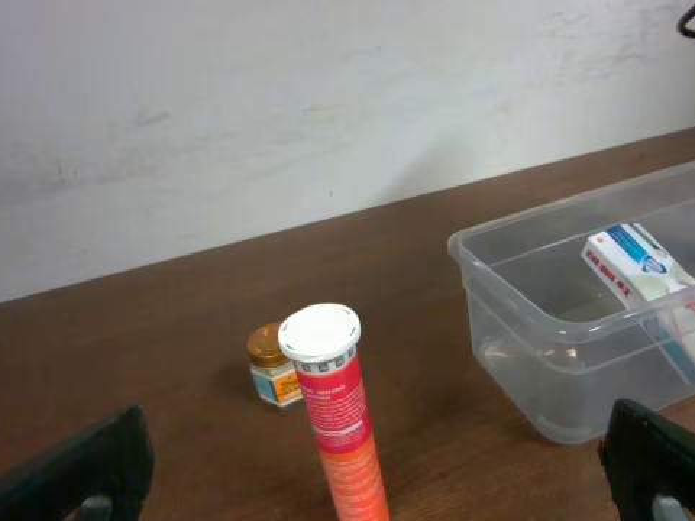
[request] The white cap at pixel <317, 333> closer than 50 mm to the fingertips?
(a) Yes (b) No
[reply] (b) No
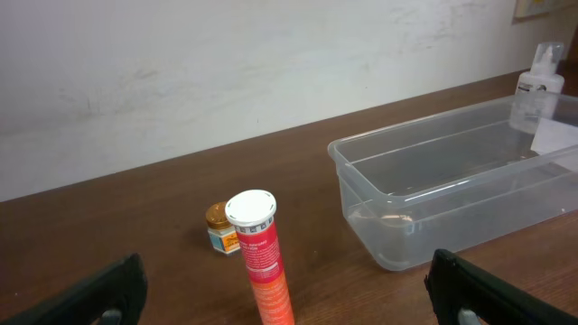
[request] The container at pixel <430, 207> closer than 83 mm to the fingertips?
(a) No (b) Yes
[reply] (a) No
